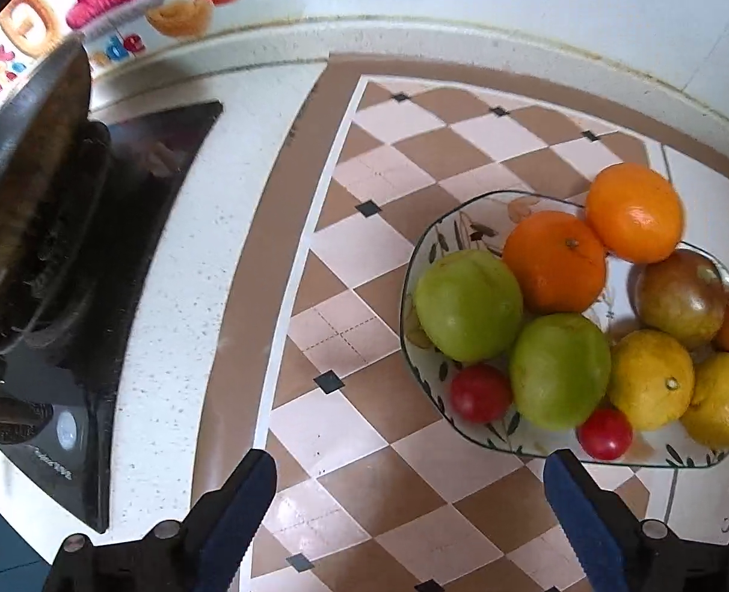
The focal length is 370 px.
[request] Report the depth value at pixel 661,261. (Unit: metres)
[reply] Pixel 661,261 sits about 0.165 metres away.
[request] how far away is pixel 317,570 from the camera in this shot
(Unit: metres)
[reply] It's roughly 0.182 metres from the lens.
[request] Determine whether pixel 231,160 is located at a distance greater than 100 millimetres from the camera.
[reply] yes
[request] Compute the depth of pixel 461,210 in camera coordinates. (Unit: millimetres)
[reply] Maybe 213 millimetres.
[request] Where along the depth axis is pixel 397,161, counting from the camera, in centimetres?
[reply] It's about 26.3 centimetres away.
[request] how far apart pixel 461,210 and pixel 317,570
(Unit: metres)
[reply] It comes to 0.241 metres.
